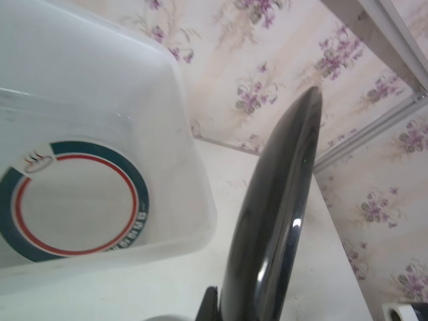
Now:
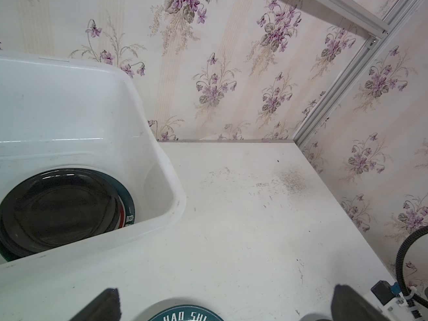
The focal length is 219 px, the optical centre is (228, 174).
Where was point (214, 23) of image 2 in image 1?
[277, 32]
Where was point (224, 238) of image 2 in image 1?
hidden
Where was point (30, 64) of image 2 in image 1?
[78, 20]
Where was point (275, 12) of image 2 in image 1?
[341, 39]
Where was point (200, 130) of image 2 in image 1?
[226, 134]
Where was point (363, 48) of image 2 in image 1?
[409, 100]
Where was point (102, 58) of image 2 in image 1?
[152, 33]
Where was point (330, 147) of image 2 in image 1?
[345, 185]
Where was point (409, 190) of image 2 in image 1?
[417, 254]
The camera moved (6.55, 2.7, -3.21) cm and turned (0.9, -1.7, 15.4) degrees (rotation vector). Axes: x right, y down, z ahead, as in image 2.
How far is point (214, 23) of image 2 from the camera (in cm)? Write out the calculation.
In image 1: (277, 32)
Lens distortion: small, but non-square pixels can throw off triangulation
Estimated depth ≈ 45.1 cm
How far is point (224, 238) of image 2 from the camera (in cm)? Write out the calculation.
In image 1: hidden, so can't triangulate
Estimated depth ≈ 44.8 cm
